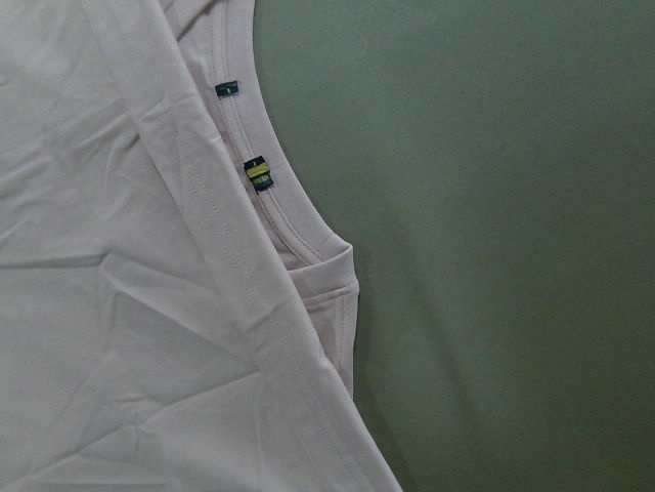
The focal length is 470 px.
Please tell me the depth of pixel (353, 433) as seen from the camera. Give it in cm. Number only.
25.3
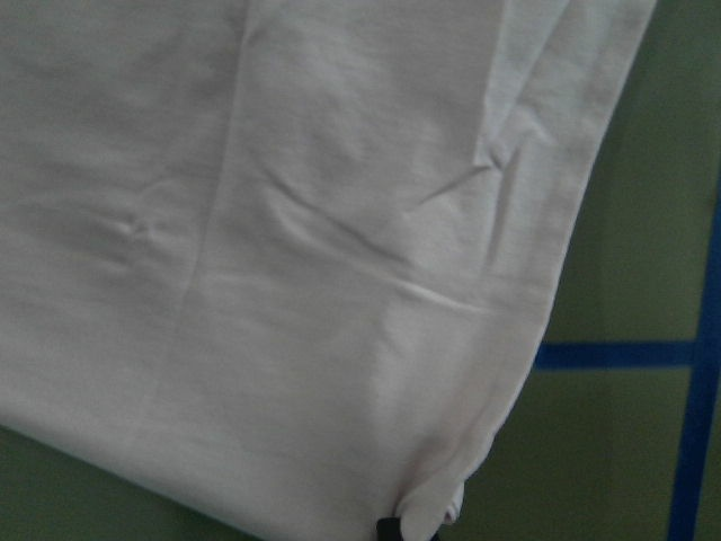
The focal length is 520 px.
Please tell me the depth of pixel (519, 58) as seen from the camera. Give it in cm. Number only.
16.0
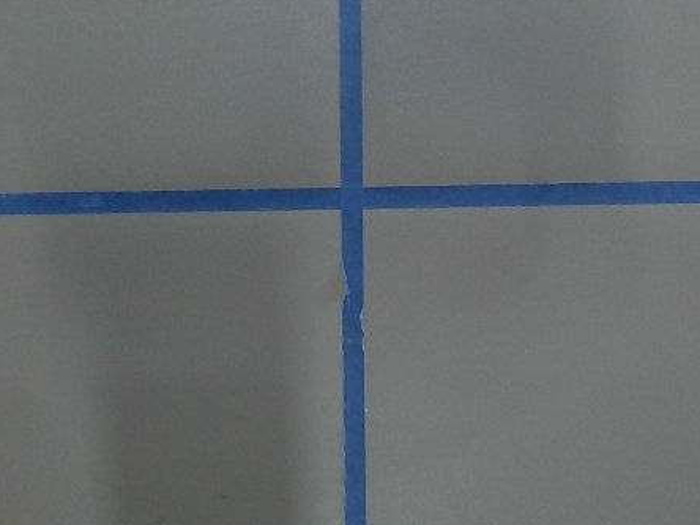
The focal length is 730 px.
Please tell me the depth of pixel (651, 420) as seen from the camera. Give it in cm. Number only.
33.1
